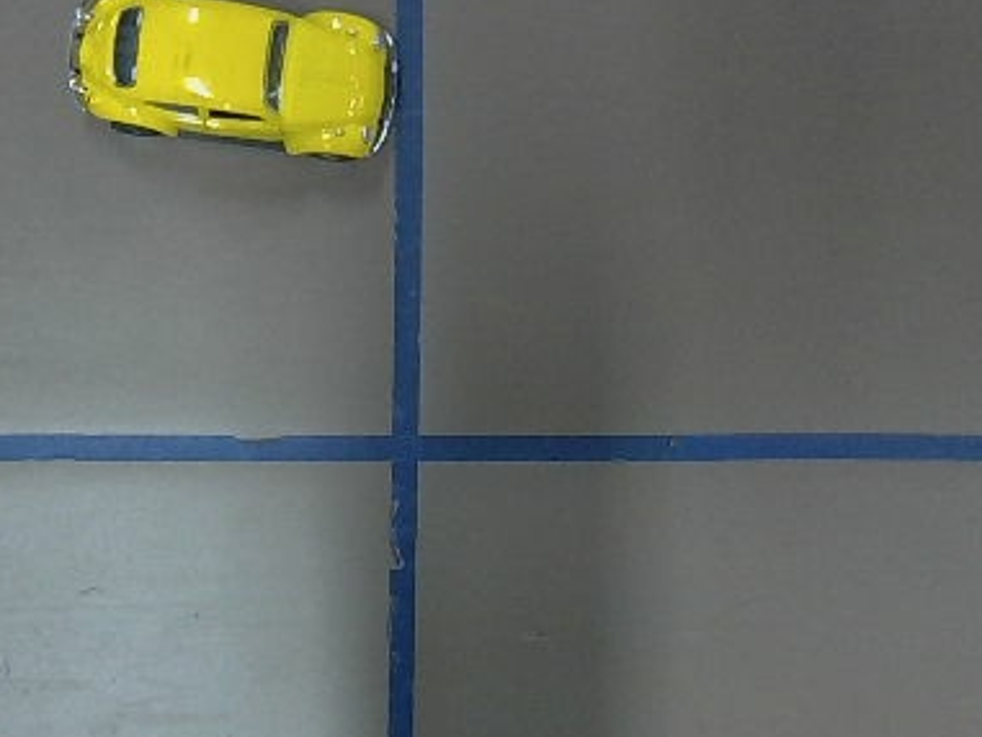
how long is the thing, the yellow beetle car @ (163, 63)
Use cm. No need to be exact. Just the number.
11
